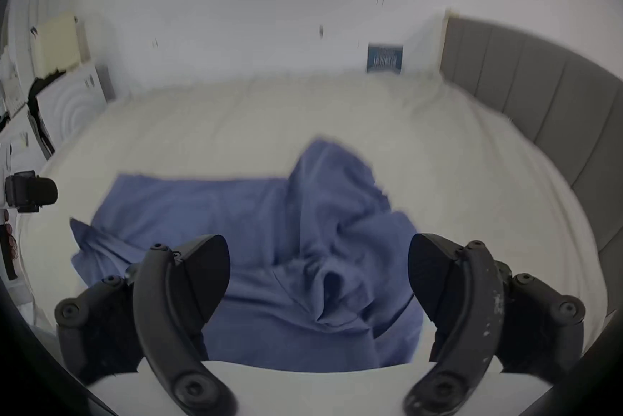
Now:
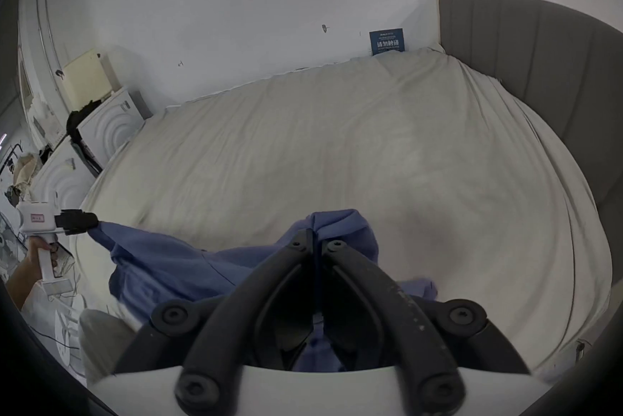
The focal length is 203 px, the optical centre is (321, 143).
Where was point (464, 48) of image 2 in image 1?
[470, 79]
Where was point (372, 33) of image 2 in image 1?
[371, 47]
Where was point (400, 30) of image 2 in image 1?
[400, 49]
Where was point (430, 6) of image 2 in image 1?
[436, 30]
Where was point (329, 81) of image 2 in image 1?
[322, 91]
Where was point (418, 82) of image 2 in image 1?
[425, 108]
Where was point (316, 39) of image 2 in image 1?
[309, 43]
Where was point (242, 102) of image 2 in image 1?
[215, 98]
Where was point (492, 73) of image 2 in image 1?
[501, 110]
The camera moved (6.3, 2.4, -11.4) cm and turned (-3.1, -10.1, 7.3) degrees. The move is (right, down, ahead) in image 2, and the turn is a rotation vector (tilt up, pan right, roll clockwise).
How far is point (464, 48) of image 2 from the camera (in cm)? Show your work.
Same point in image 1: (470, 79)
Lens distortion: too large to triangulate
Depth by eye ≈ 58.9 cm
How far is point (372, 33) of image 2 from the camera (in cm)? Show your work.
Same point in image 1: (371, 47)
Lens distortion: too large to triangulate
Depth by eye ≈ 94.0 cm
